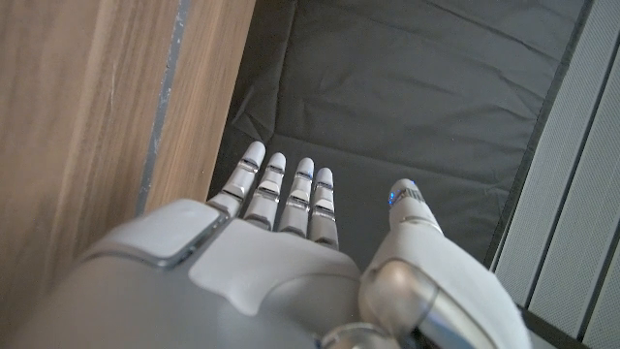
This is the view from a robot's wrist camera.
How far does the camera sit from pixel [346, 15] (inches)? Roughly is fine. 19 in.
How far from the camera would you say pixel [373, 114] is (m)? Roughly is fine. 0.52 m.
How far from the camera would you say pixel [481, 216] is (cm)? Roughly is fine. 62 cm.
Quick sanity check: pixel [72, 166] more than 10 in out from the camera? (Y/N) N.
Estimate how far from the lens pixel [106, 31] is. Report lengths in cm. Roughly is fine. 14 cm.
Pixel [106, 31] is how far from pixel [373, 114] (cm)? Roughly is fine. 48 cm.
